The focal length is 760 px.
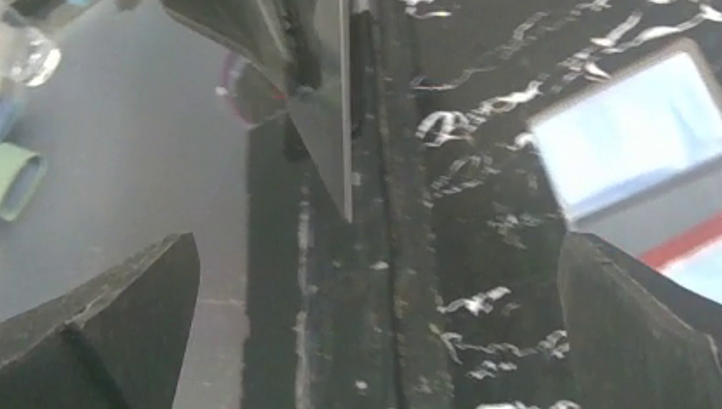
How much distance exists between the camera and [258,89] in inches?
25.81

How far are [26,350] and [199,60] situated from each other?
685 mm

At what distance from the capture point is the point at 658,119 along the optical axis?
39.5 centimetres

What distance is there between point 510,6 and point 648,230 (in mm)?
218

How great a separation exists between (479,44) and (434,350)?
0.219 metres

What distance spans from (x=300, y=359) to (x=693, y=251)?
0.263 meters

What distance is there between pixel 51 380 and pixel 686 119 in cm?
37.2

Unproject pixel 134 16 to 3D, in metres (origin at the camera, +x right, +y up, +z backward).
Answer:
(-0.263, 0.219, -0.872)

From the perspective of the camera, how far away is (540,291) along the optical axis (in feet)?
1.378

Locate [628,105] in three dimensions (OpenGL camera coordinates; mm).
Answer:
(147, 54, -404)

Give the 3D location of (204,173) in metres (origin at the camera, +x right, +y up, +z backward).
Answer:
(-0.134, 0.028, -0.653)

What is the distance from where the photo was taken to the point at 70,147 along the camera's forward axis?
0.822 m

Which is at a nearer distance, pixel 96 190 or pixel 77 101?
pixel 96 190

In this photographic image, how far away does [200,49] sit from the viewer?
75.1 centimetres

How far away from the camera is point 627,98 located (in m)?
0.405

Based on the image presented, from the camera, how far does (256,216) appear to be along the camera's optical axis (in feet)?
1.933

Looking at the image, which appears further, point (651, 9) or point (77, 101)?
point (77, 101)

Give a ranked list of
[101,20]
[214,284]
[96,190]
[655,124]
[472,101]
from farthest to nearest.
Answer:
[101,20]
[96,190]
[214,284]
[472,101]
[655,124]

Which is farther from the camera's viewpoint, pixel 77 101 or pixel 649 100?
pixel 77 101

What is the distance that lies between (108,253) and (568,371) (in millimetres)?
447

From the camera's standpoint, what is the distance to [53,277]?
28.69 inches

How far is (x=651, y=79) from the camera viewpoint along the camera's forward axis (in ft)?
1.309

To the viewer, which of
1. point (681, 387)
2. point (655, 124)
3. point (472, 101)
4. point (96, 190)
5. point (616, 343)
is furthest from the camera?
point (96, 190)
